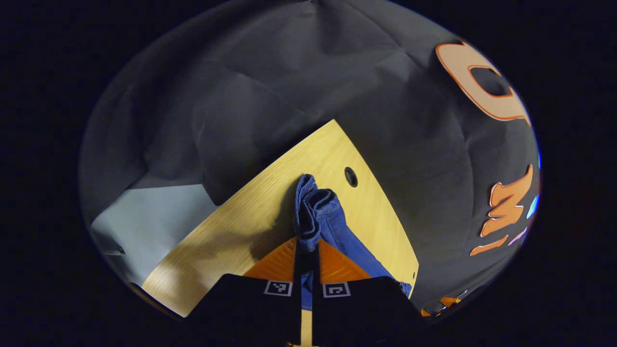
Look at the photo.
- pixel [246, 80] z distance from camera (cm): 32
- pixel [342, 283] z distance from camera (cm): 7
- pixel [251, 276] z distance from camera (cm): 7
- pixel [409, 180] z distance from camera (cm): 46
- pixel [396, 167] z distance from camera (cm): 46
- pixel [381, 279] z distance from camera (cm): 6
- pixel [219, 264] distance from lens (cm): 11
